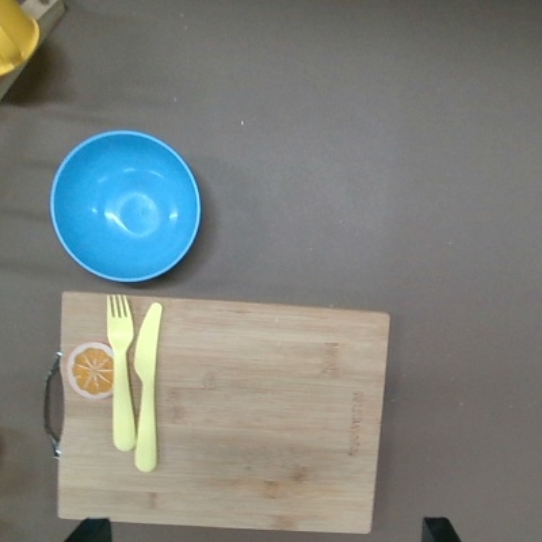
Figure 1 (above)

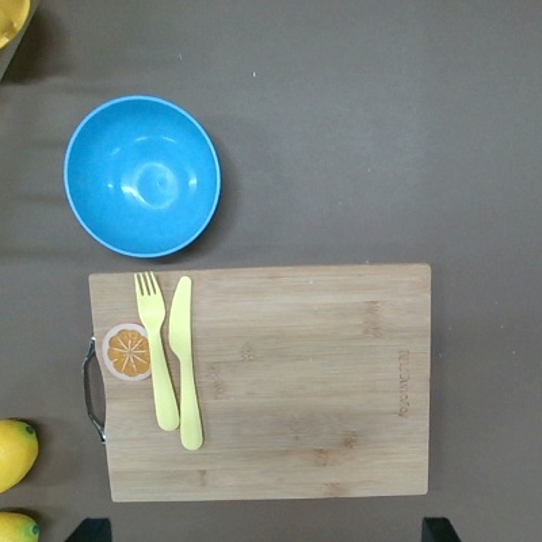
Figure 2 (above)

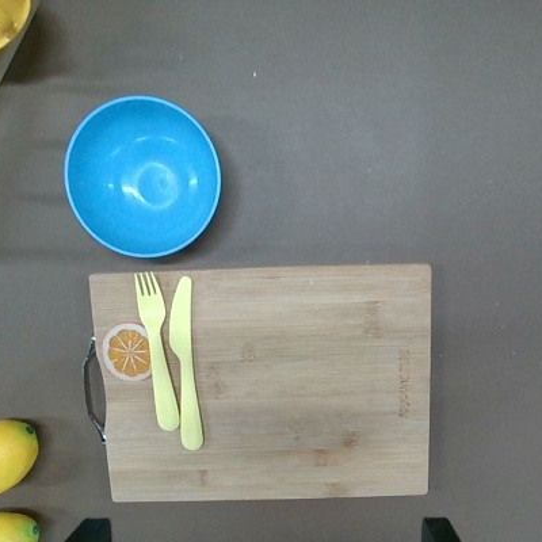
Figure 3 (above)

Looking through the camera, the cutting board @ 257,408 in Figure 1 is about 54.1cm away.
